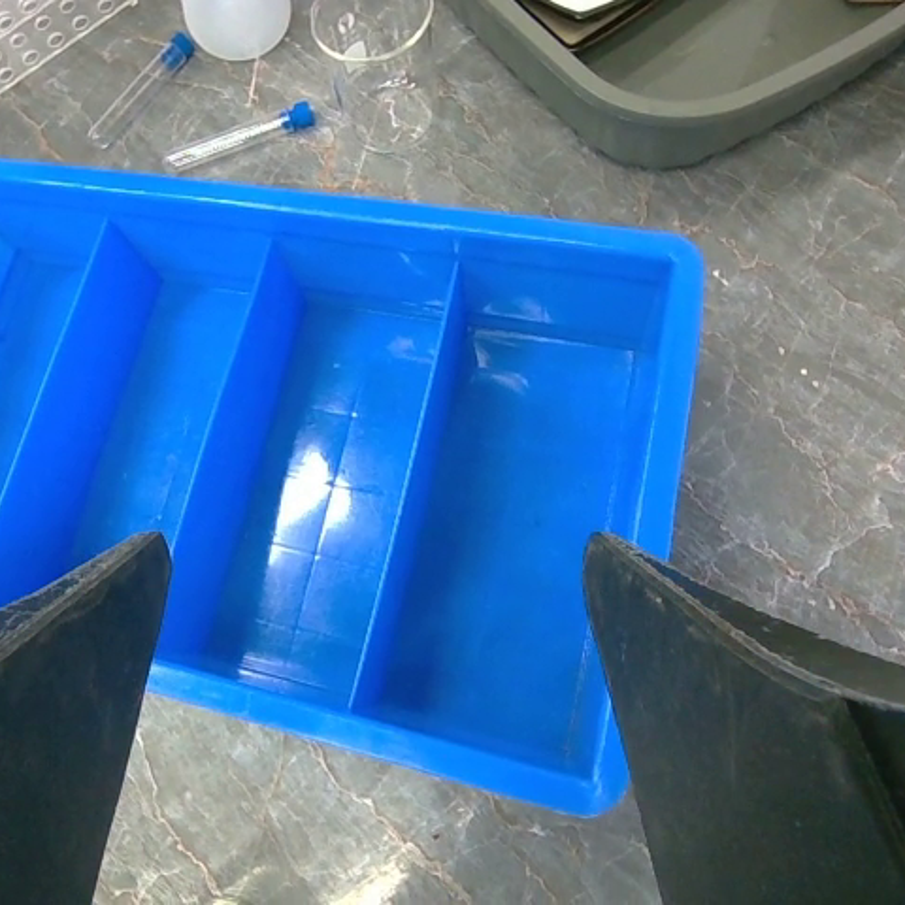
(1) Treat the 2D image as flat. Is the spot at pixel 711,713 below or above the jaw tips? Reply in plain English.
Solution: The spot at pixel 711,713 appears below the jaw tips in the 2D image.
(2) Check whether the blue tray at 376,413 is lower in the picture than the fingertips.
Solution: No.
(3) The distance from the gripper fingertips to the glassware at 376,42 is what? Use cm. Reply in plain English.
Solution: About 37.5 centimeters from the glassware at 376,42.
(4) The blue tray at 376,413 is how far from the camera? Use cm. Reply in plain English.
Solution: It's roughly 34.9 centimeters from the lens.
